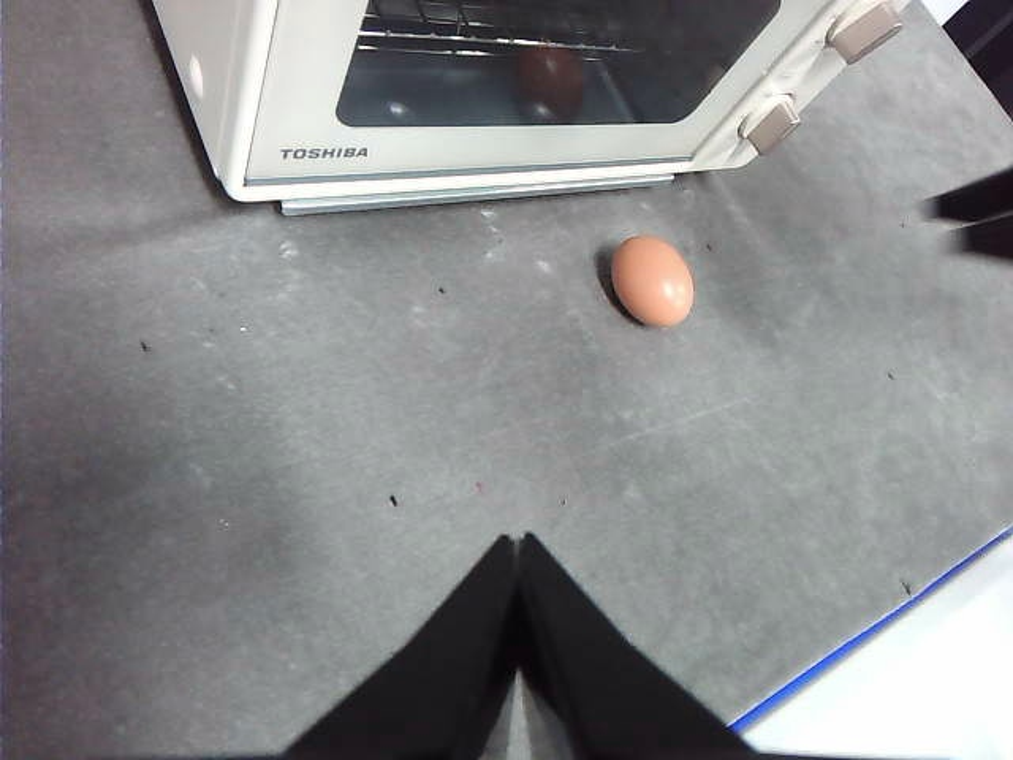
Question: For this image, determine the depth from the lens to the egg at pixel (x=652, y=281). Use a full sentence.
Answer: The scene depth at the egg at pixel (x=652, y=281) is 42.5 centimeters.

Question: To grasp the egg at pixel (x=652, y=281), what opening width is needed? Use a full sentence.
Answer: The physical width of the egg at pixel (x=652, y=281) comes out to 4.8 centimeters.

